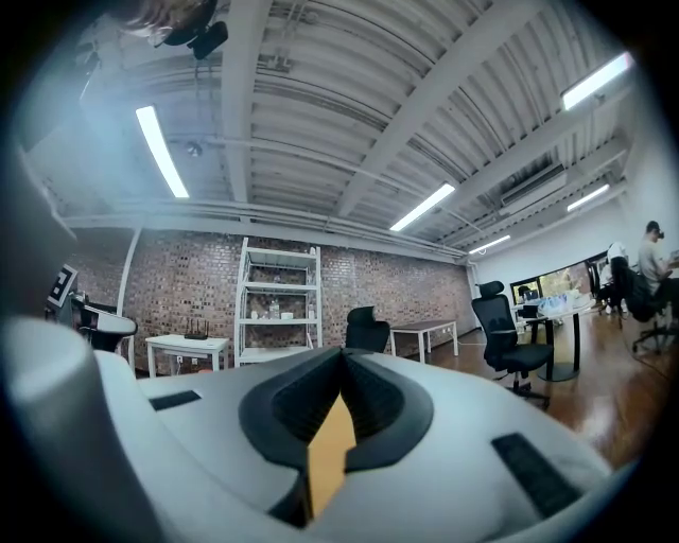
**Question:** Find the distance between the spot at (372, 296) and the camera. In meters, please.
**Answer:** 2.861 meters.

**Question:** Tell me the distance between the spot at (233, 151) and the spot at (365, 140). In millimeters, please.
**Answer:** 1395 millimeters.

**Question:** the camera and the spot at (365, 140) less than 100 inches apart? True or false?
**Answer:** True.

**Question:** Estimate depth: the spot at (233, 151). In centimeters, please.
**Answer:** 117.8 centimeters.

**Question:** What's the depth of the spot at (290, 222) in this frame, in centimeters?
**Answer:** 233.5 centimeters.

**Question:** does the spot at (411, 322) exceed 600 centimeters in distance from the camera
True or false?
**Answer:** False.

